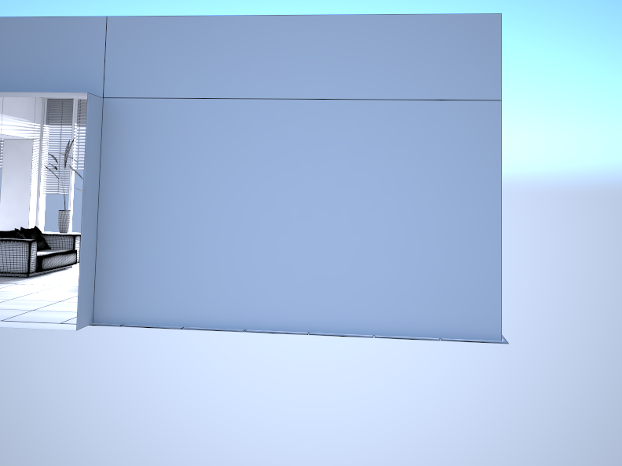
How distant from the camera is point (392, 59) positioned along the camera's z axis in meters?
6.48

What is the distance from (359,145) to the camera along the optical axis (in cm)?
657

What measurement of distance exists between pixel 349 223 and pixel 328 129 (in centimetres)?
92

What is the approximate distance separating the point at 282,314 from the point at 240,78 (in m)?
2.32

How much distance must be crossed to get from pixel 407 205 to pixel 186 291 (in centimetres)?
228

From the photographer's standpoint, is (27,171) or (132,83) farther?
(27,171)

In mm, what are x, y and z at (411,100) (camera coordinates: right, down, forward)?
(955, -1251, 6488)

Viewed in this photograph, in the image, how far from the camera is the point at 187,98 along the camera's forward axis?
6728mm

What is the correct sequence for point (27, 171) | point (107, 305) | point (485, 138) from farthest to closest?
point (27, 171), point (107, 305), point (485, 138)

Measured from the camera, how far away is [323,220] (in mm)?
6646

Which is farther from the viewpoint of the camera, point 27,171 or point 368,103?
point 27,171

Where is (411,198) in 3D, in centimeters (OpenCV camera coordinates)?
(95, -32, 654)

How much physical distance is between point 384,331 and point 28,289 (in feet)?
16.3

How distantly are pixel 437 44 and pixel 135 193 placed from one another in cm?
328

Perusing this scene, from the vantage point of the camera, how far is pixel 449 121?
6.46 meters

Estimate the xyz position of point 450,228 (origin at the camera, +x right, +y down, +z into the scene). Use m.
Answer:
(1.30, -0.04, 6.52)

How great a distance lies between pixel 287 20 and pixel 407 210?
7.17 ft

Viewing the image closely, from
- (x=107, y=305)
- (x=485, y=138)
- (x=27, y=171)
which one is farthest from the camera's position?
(x=27, y=171)

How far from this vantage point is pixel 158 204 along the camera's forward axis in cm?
682

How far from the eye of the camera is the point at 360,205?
260 inches

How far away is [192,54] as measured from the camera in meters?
6.70

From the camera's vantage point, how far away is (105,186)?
6.87m

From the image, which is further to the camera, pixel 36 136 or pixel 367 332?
pixel 36 136
